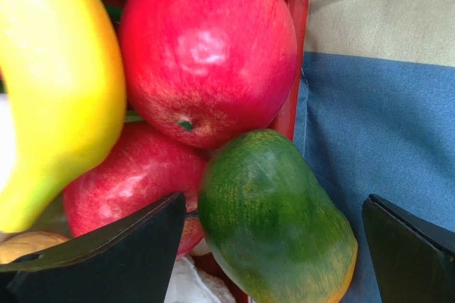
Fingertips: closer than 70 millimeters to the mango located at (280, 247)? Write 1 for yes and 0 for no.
1
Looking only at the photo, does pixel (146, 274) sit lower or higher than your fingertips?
lower
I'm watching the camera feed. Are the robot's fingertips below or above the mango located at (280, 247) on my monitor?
above
